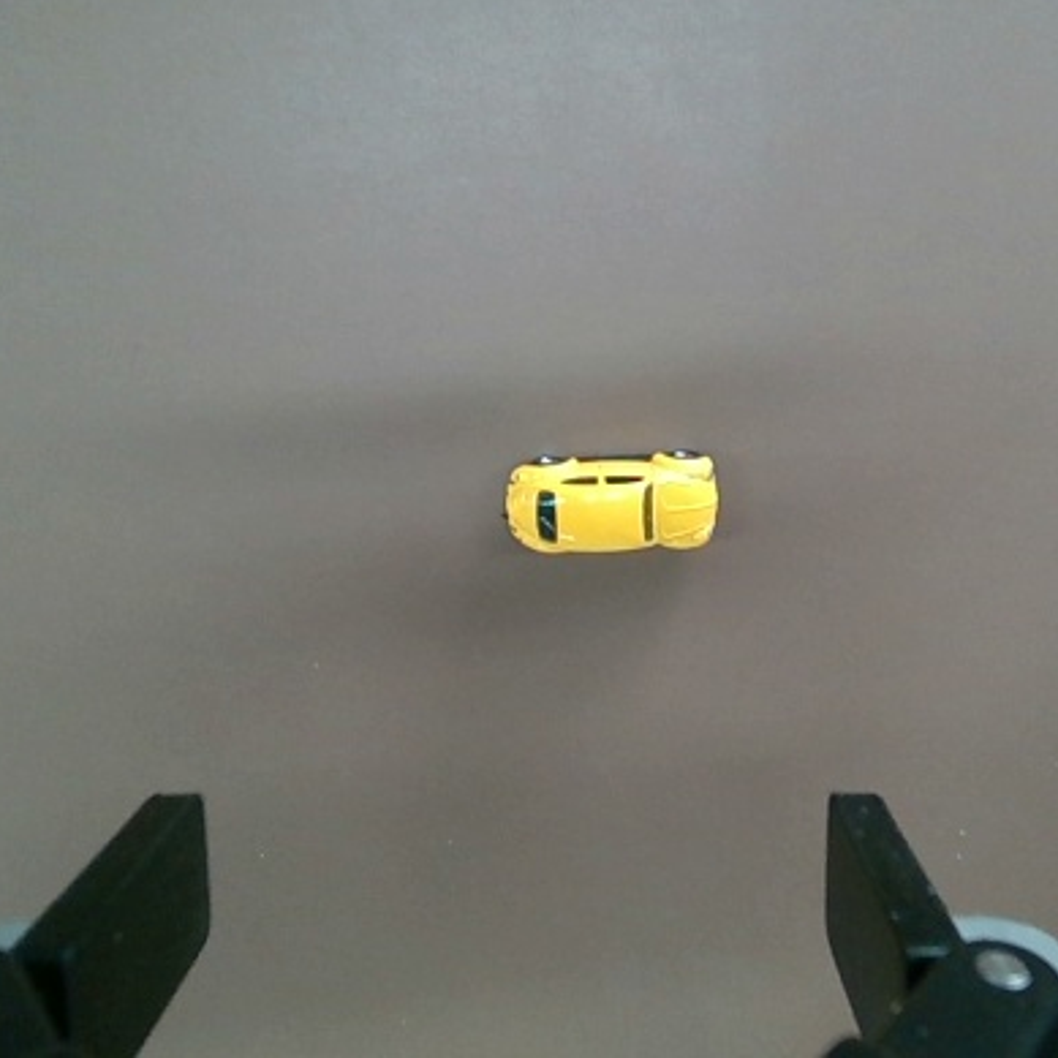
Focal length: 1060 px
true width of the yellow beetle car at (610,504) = 45 mm.
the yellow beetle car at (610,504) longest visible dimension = 107 mm.
